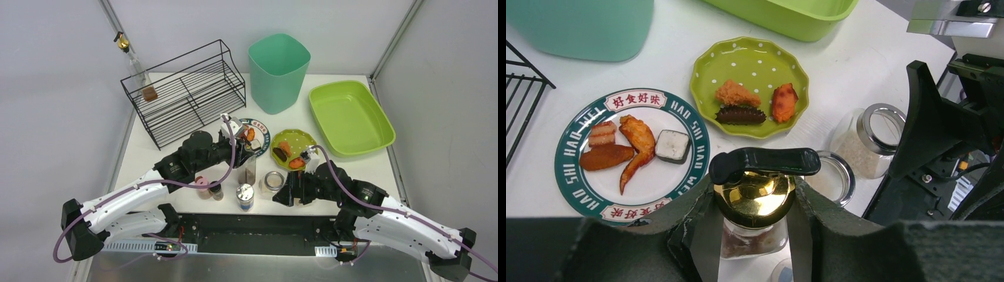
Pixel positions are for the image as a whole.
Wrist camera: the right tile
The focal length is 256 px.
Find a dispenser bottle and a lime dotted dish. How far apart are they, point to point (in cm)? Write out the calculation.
Dispenser bottle: pixel (755, 197), depth ≈ 10.9 cm
Lime dotted dish: pixel (749, 85), depth ≈ 43.0 cm
Offset in the image plane ≈ 12.1 cm
Depth offset = 43.0 - 10.9 = 32.1 cm
Distance = √(offset in the image plane² + depth offset²) = √(12.1² + 32.1²) = 34.3 cm
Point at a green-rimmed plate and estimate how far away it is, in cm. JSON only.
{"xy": [632, 156], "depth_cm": 35.6}
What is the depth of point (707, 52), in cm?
42.5
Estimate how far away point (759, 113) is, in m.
0.386
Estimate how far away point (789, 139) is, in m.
0.411
